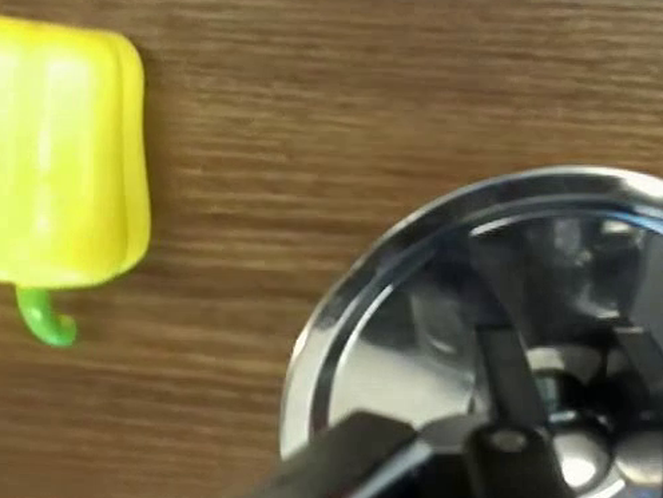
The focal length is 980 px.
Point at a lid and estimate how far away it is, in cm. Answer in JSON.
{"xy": [602, 249], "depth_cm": 18.9}
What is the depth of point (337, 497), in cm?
11.3
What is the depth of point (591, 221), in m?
0.187
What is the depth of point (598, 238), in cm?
18.8
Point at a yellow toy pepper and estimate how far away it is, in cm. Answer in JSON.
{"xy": [36, 216], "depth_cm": 22.9}
